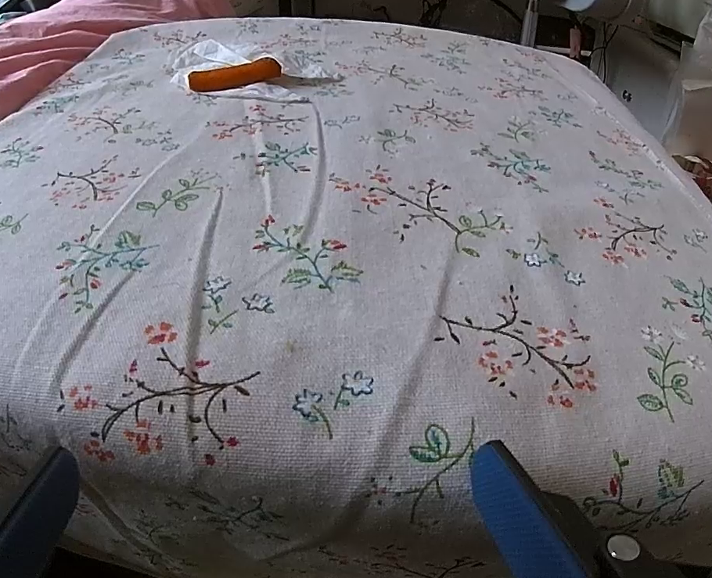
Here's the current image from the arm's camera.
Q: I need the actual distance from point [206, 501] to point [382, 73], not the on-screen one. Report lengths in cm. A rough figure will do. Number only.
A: 33
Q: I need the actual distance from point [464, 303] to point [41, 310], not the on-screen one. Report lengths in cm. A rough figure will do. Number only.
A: 15
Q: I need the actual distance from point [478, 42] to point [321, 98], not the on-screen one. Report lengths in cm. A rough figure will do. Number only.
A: 25
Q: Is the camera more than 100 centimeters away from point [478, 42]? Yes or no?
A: no
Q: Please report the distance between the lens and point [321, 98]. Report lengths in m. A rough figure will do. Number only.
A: 0.30
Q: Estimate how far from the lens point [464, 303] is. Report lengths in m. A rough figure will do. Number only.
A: 0.16
